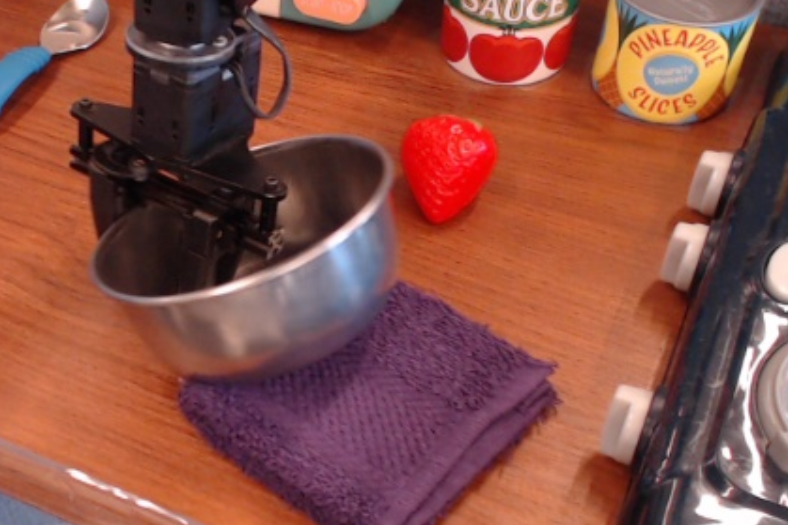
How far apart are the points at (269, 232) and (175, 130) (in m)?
0.051
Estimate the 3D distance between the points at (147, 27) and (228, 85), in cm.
4.0
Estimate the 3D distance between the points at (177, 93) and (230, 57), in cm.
2.6
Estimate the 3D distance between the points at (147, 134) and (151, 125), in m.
0.005
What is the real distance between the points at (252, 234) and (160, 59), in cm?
7.3
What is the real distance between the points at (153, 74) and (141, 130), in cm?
2.5
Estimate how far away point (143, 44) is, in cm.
40.5
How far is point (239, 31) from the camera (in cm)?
42.8
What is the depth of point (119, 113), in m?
0.460
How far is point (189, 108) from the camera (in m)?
0.413
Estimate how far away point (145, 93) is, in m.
0.421
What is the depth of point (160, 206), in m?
0.450
